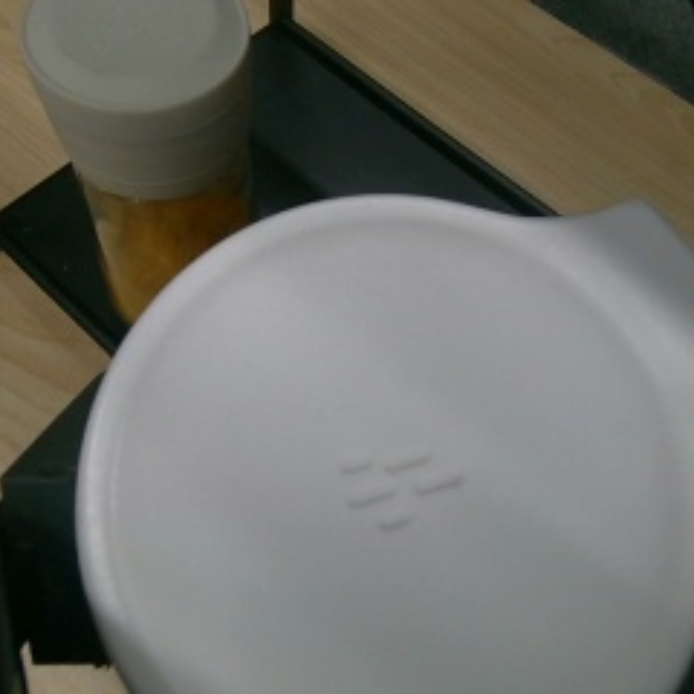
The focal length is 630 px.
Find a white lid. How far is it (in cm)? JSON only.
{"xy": [137, 62], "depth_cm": 14.9}
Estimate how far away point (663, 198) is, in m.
0.343
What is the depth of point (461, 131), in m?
0.350
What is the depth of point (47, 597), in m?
0.072
